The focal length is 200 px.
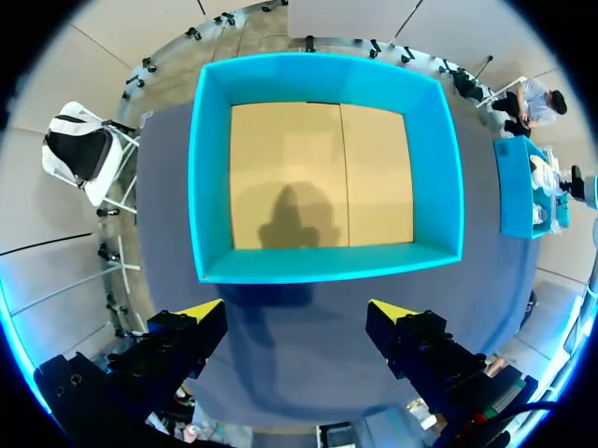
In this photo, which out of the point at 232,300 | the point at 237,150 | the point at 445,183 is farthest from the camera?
the point at 232,300

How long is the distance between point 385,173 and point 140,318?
2097 mm

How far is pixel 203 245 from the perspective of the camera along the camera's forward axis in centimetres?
21.8

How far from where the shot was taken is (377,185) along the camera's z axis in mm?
343

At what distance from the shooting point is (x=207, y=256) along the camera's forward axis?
22.9 centimetres

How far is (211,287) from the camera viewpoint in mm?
357

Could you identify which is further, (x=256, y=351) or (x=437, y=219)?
(x=256, y=351)

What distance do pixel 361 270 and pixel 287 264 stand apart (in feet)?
0.313

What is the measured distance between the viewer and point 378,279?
36.8 centimetres

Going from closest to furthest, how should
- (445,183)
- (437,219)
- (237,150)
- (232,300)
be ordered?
(445,183) < (437,219) < (237,150) < (232,300)

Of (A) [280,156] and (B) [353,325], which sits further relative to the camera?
(B) [353,325]

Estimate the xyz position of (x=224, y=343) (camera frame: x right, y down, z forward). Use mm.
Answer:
(-165, 262, 372)

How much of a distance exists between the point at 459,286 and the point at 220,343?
62.0cm

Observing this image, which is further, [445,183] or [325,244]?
[325,244]

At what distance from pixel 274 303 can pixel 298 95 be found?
39.7 centimetres

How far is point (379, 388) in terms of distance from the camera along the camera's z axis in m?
0.408

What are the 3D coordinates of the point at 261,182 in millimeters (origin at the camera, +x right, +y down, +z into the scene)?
(-63, -81, 336)

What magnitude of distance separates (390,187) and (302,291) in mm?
262

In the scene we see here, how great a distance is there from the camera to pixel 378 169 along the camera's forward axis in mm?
340

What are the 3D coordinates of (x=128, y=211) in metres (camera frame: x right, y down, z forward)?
(-1.281, -0.131, 1.090)

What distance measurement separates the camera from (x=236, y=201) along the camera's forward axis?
1.108 ft

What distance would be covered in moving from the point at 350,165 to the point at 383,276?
0.750ft

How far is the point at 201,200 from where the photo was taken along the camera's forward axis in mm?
217
